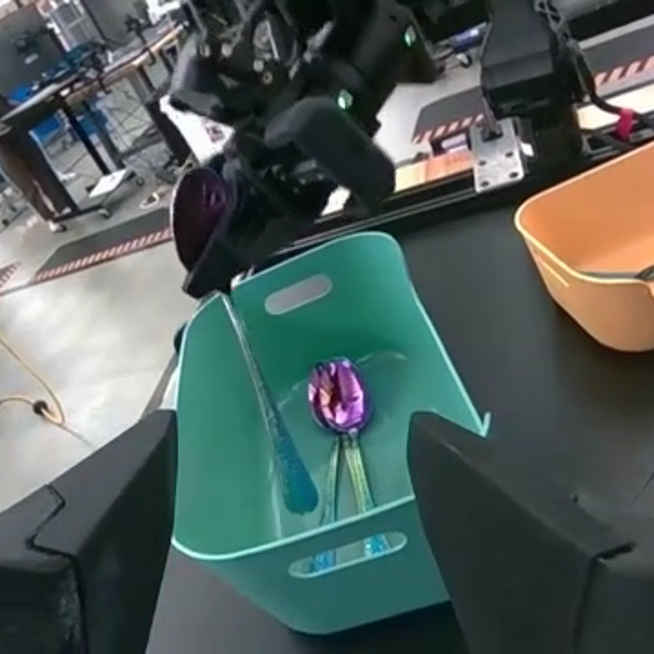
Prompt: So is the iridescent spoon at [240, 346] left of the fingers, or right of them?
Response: It's left for the iridescent spoon at [240, 346].

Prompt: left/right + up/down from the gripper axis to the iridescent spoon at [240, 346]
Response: Shift 12 mm left and 134 mm down.

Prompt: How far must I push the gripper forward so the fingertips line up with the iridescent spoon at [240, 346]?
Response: 388 mm in the pointing direction.

